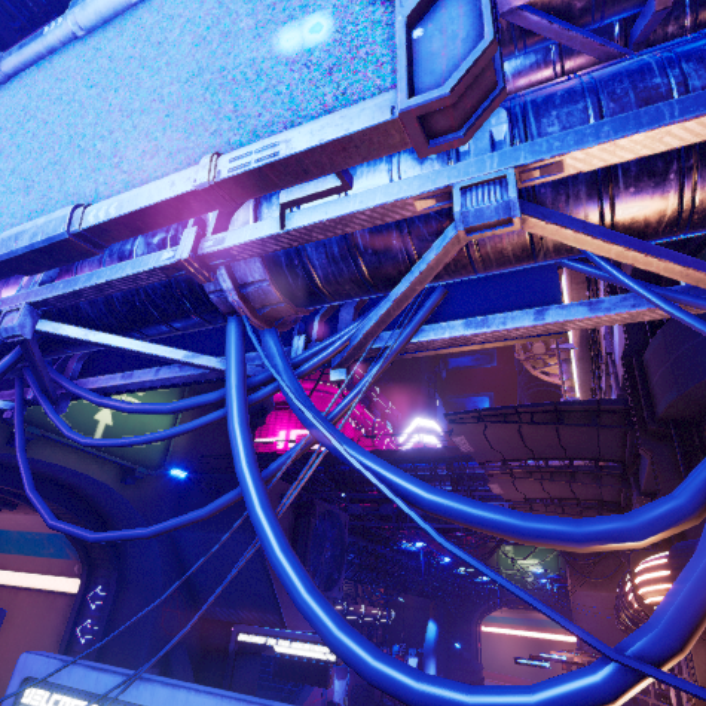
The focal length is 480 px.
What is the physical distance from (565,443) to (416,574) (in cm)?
3400

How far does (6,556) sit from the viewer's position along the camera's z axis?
84.0 ft

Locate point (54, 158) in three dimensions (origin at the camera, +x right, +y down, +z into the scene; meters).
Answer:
(-2.85, -1.86, 4.45)

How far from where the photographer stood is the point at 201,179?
10.1 ft

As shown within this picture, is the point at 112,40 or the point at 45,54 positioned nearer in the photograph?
the point at 112,40

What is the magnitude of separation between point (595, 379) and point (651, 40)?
37.6 feet

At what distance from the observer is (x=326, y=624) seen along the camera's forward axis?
10.3 feet

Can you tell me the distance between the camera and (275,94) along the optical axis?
3306 millimetres

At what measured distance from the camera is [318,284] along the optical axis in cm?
452

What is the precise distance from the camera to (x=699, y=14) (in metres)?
5.25

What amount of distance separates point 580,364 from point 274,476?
15.1m

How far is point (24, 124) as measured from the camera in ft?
16.4

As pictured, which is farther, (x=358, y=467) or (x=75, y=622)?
(x=75, y=622)

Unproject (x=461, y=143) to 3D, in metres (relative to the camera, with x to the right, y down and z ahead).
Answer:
(0.62, -1.20, 2.74)

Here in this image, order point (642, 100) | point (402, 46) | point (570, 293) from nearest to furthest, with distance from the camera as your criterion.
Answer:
1. point (402, 46)
2. point (642, 100)
3. point (570, 293)

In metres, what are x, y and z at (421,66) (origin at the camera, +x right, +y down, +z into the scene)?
(0.38, -1.62, 2.69)

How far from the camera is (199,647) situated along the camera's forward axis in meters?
23.0

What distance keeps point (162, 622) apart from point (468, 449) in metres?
16.9

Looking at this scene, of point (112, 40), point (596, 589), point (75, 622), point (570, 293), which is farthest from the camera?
point (596, 589)

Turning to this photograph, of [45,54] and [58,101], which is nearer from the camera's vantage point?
[58,101]

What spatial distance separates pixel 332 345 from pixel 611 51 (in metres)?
3.95

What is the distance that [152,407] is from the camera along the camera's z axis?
231 inches

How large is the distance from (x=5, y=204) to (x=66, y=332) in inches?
54.6
